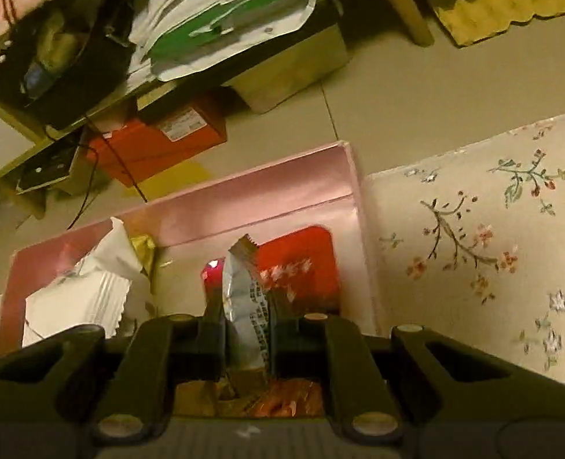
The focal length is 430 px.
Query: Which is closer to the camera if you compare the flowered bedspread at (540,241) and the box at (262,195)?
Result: The flowered bedspread
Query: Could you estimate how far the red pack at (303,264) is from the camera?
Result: 19.7 cm
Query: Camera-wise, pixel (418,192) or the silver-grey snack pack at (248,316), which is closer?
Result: The silver-grey snack pack at (248,316)
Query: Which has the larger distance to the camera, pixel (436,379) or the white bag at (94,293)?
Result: The white bag at (94,293)
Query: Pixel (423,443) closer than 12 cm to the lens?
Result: Yep
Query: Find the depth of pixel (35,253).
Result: 26.9 cm
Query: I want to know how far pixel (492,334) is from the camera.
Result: 17.1 cm
